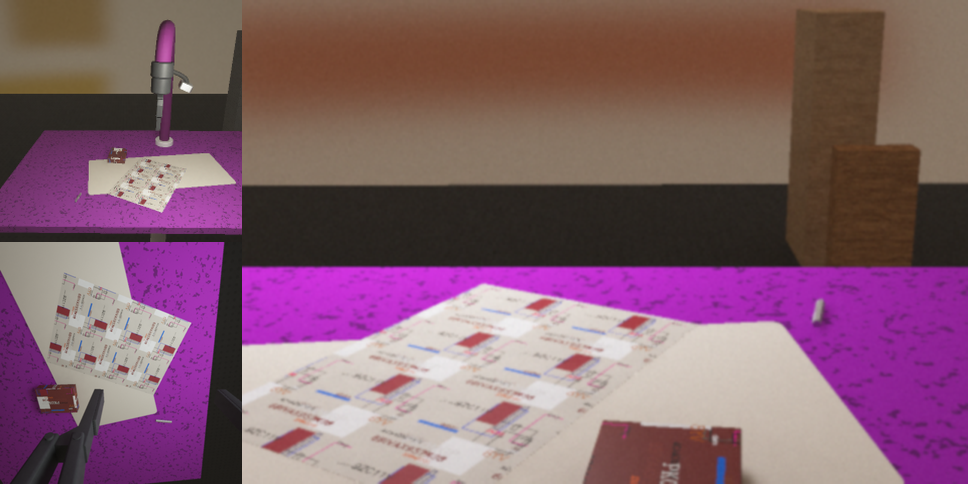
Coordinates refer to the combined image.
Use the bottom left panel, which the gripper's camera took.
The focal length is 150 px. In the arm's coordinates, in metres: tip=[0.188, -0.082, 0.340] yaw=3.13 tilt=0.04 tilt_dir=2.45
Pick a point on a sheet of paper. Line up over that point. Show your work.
Sheet of paper: at (113, 336)
Spot straight below the gripper: (133, 334)
Gap right in the image ≈ -0.049 m
Gap up in the image ≈ -0.004 m
Image right, in the arm's axes = (cos(yaw), sin(yaw)) = (cos(3.13), sin(3.13)) = (-1.000, 0.012)
Image up, in the arm's axes = (-sin(yaw), cos(yaw)) = (-0.012, -1.000)
Move = gap right × image right + gap up × image up = -0.049 × (-1.000, 0.012) + (-0.004) × (-0.012, -1.000) = (0.049, 0.003) m
New position = tip + move = (0.188, -0.082) + (0.049, 0.003) = (0.237, -0.079) m
Distance to move = √(0.049² + 0.003²) = 0.049 m
Lined up to begin with (within 0.02 m)? 0.049 ≥ 0.02, so no
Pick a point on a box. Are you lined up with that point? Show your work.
Box: at (57, 398)
Spot straight below the gripper: (133, 334)
Gap right in the image ≈ -0.197 m
Gap up in the image ≈ -0.161 m
Image right, in the arm's axes = (cos(yaw), sin(yaw)) = (cos(3.13), sin(3.13)) = (-1.000, 0.012)
Image up, in the arm's axes = (-sin(yaw), cos(yaw)) = (-0.012, -1.000)
Move = gap right × image right + gap up × image up = -0.197 × (-1.000, 0.012) + (-0.161) × (-0.012, -1.000) = (0.199, 0.159) m
New position = tip + move = (0.188, -0.082) + (0.199, 0.159) = (0.387, 0.077) m
Distance to move = √(0.199² + 0.159²) = 0.255 m
Lined up (within 0.02 m)? 0.255 ≥ 0.02, so no
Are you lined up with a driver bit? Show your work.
Driver bit: at (163, 421)
Spot straight below the gripper: (133, 334)
Gap right in the image ≈ 0.097 m
Gap up in the image ≈ -0.261 m
Image right, in the arm's axes = (cos(yaw), sin(yaw)) = (cos(3.13), sin(3.13)) = (-1.000, 0.012)
Image up, in the arm's axes = (-sin(yaw), cos(yaw)) = (-0.012, -1.000)
Move = gap right × image right + gap up × image up = 0.097 × (-1.000, 0.012) + (-0.261) × (-0.012, -1.000) = (-0.094, 0.262) m
New position = tip + move = (0.188, -0.082) + (-0.094, 0.262) = (0.094, 0.180) m
Distance to move = √((-0.094)² + 0.262²) = 0.278 m
Lined up (within 0.02 m)? 0.278 ≥ 0.02, so no
